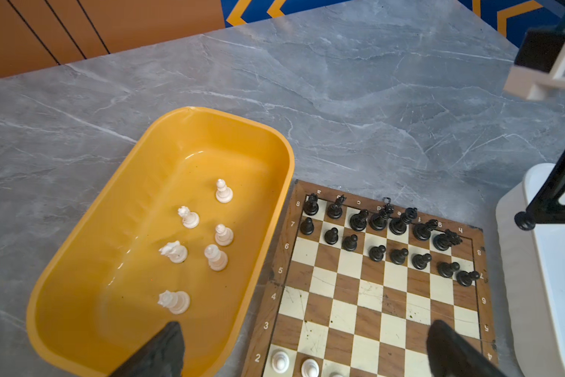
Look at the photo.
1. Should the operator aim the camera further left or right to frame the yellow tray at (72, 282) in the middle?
Left.
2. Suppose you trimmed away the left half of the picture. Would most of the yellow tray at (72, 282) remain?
No.
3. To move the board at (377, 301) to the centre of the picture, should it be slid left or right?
Left.
